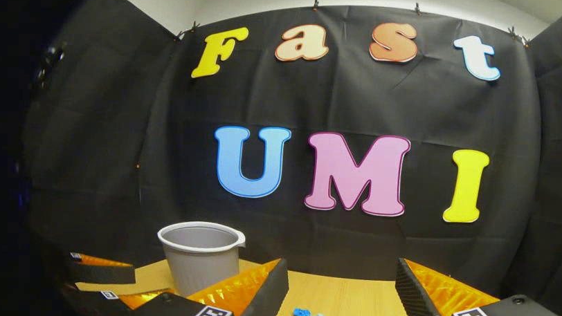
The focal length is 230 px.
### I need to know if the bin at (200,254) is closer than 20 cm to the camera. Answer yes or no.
no

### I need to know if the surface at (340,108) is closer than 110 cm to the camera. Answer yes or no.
yes

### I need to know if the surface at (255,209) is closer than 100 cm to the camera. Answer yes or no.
yes

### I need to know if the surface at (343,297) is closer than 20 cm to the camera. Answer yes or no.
no

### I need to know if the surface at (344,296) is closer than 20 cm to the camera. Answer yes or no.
no

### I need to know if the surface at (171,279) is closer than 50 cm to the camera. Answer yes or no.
no

